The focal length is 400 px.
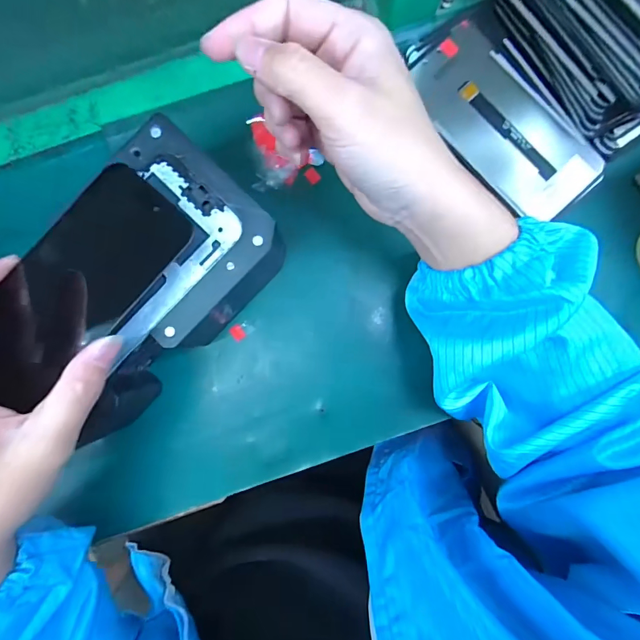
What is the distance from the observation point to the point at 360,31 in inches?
7.52

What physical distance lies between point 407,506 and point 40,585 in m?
0.23

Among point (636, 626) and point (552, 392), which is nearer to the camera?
point (636, 626)

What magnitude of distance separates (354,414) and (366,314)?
0.262ft

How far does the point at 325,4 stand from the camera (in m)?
0.19

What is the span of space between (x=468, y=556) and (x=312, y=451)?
0.12m

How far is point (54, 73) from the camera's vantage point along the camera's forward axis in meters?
0.35

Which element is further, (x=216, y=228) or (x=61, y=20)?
(x=61, y=20)

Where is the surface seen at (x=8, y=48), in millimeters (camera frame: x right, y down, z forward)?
(-277, -242, 358)

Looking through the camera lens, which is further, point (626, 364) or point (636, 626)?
point (626, 364)

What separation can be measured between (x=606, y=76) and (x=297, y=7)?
0.763 ft

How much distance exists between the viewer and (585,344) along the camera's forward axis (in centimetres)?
23.4

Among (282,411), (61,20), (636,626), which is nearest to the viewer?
(636,626)

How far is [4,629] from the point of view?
0.684 feet

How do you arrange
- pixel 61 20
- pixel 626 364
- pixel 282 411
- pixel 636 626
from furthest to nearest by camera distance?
pixel 61 20, pixel 282 411, pixel 626 364, pixel 636 626

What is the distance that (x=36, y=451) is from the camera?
0.654 feet

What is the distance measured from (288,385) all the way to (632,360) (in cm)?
22.8

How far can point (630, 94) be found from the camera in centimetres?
27.6

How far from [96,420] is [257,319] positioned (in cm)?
13.0

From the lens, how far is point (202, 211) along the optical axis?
254 mm

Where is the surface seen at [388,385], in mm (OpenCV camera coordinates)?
(54, 52, 320)

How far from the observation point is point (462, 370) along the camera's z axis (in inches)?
9.27

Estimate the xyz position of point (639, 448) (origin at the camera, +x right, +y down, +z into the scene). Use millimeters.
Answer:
(186, 75, 235)
